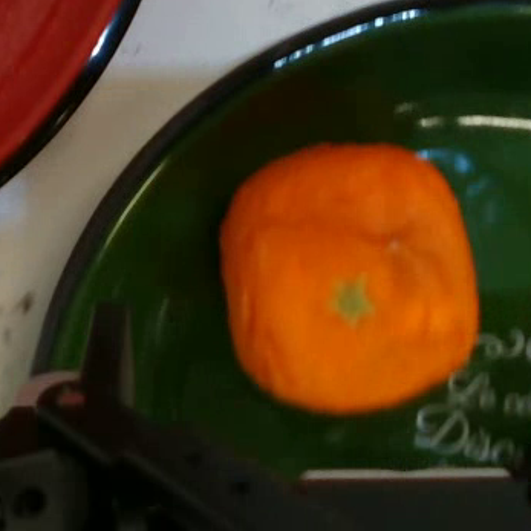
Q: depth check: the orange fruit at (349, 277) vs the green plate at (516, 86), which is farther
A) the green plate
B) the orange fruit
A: A)
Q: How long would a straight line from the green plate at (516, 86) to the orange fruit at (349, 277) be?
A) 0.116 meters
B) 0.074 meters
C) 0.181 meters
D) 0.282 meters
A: B)
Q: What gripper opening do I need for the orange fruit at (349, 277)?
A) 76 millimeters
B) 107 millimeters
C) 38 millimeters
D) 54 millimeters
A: D)
